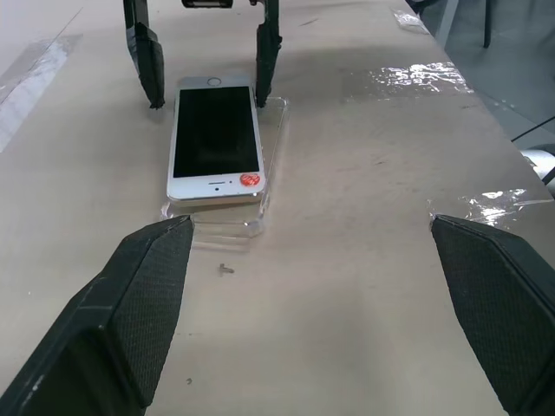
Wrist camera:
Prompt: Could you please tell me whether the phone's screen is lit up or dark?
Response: The phone's screen is dark.

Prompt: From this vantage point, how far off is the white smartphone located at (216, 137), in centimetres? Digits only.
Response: 20.9

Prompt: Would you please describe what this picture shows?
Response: A white smartphone with a red sticker rests on a clear plastic case on a pale tabletop, with a pair of black gripper fingers in the foreground and another dark gripper reaching in around the phone from the far side.

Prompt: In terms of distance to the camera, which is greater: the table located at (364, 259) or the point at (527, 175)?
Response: point at (527, 175)

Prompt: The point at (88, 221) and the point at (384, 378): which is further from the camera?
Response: point at (88, 221)

